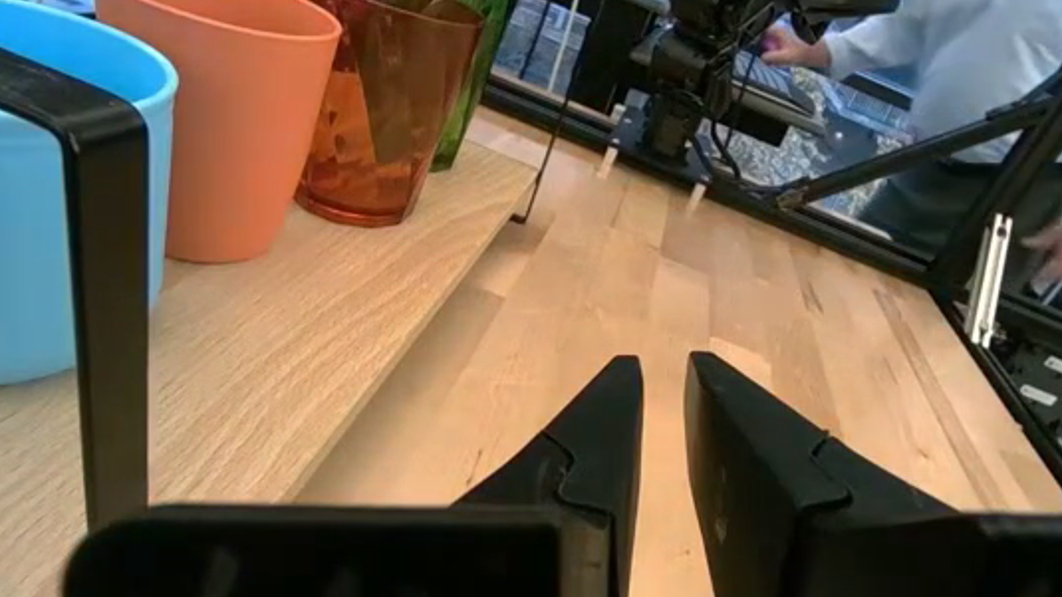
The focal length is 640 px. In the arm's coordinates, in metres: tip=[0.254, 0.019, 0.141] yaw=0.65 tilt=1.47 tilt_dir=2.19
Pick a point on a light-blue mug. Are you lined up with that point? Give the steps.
Light-blue mug: pixel (20, 348)
Spot straight below the gripper: below the image
Gap right in the image ≈ -0.157 m
Gap up in the image ≈ 0.066 m
Image right, in the arm's axes = (cos(yaw), sin(yaw)) = (cos(0.65), sin(0.65)) = (0.796, 0.605)
Image up, in the arm's axes = (-sin(yaw), cos(yaw)) = (-0.605, 0.796)
Move = gap right * image right + gap up * image up = -0.157 * (0.796, 0.605) + 0.066 * (-0.605, 0.796) = (-0.165, -0.042) m
Goal = tip + move = (0.254, 0.019) + (-0.165, -0.042) = (0.089, -0.023) m
Length of the move = sqrt((-0.165)^2 + (-0.042)^2) = 0.170 m
Lined up (within 0.02 m)? 0.170 >= 0.02, so no
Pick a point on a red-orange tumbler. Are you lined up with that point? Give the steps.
Red-orange tumbler: pixel (409, 28)
Spot straight below the gripper: below the image
Gap right in the image ≈ -0.106 m
Gap up in the image ≈ 0.210 m
Image right, in the arm's axes = (cos(yaw), sin(yaw)) = (cos(0.65), sin(0.65)) = (0.796, 0.605)
Image up, in the arm's axes = (-sin(yaw), cos(yaw)) = (-0.605, 0.796)
Move = gap right * image right + gap up * image up = -0.106 * (0.796, 0.605) + 0.210 * (-0.605, 0.796) = (-0.211, 0.103) m
Goal = tip + move = (0.254, 0.019) + (-0.211, 0.103) = (0.043, 0.122) m
Length of the move = sqrt((-0.211)^2 + 0.103^2) = 0.235 m
Lined up (within 0.02 m)? 0.235 >= 0.02, so no
